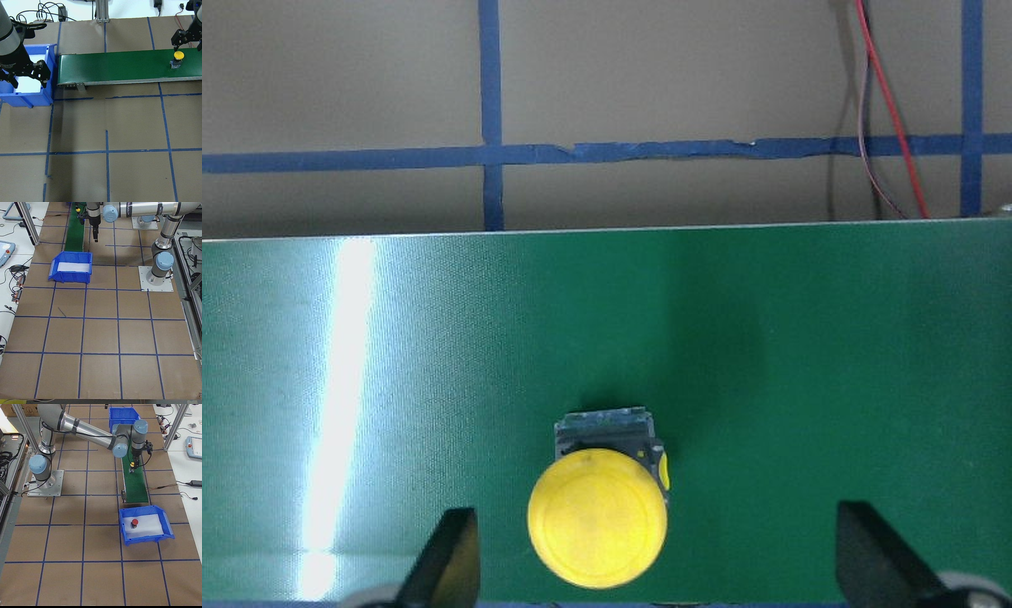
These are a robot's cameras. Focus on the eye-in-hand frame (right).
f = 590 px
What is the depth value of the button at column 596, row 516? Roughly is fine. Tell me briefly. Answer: Roughly 7 inches.
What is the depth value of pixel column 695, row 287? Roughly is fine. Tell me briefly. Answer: Roughly 9 inches.
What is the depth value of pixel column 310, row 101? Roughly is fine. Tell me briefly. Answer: Roughly 12 inches.
